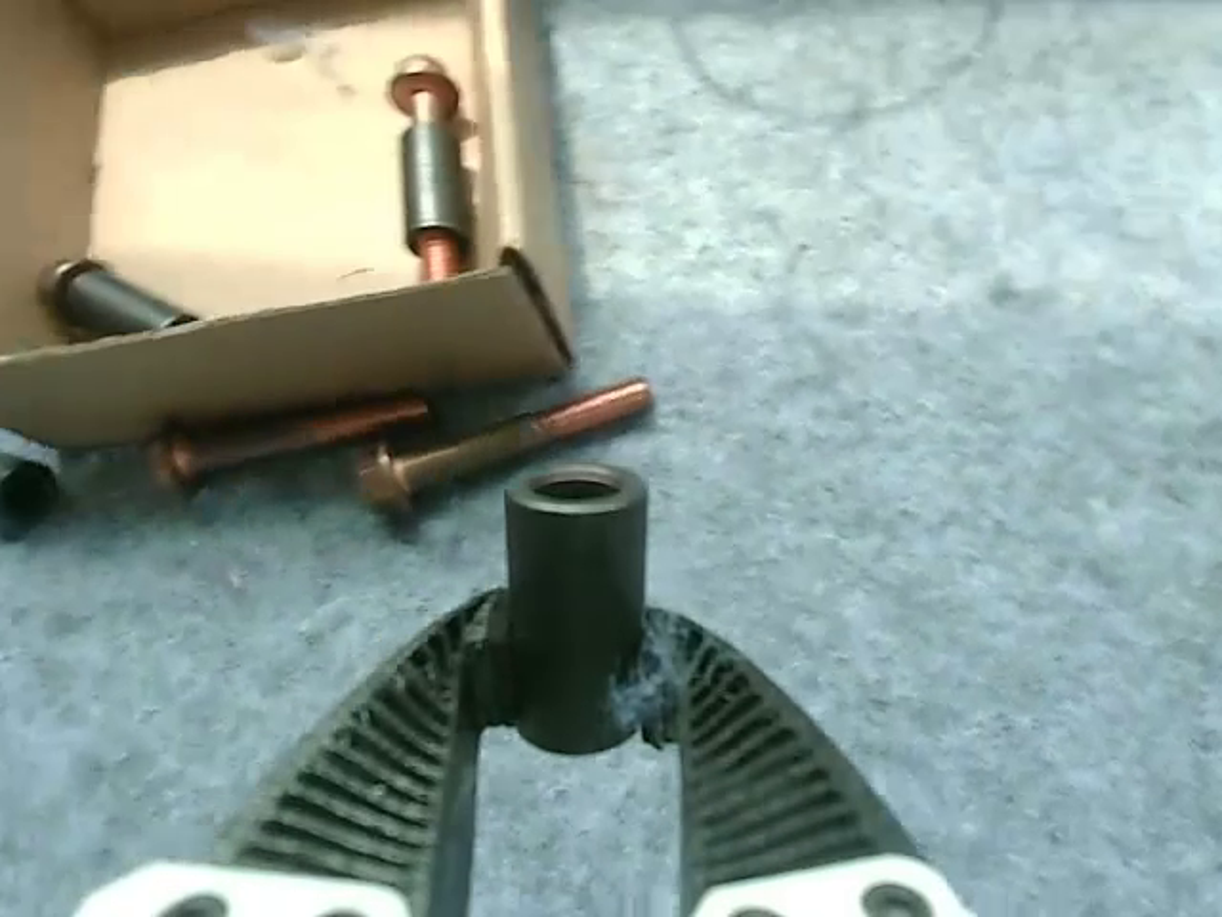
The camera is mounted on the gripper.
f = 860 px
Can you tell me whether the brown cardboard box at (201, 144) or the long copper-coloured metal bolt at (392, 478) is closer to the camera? The long copper-coloured metal bolt.
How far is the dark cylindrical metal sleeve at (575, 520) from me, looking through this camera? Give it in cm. 10 cm.
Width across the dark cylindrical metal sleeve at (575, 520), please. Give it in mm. 17 mm.
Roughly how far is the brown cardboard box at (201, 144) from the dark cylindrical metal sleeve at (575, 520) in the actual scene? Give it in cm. 23 cm.
